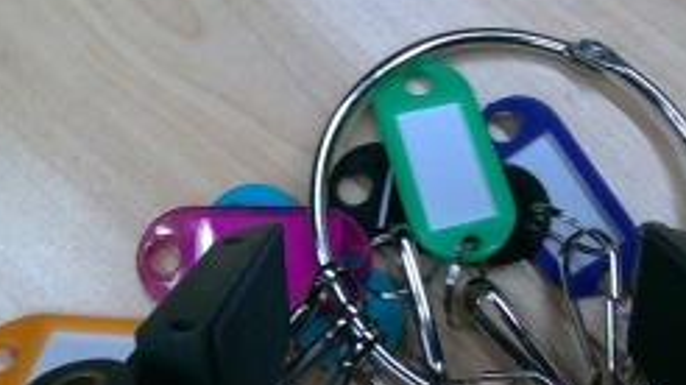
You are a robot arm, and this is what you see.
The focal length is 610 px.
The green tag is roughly 0.8 inches across.
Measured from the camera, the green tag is 4.9 inches away.
